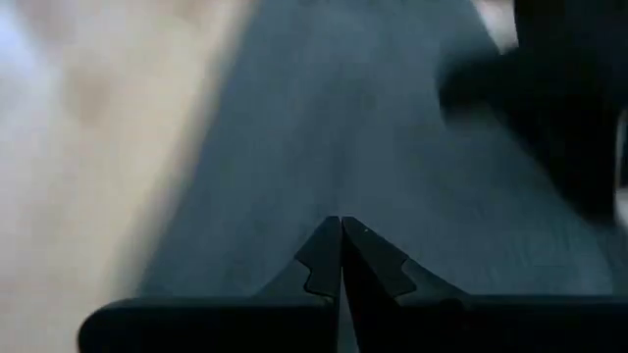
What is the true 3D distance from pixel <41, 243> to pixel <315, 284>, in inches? roughly 4.6 in
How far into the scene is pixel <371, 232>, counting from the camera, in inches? roughly 3.5 in
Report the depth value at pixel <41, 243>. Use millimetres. roughly 118 mm
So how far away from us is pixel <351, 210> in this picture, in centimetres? roughly 15.5 cm
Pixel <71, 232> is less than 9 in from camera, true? yes
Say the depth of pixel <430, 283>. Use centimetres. roughly 6.3 cm
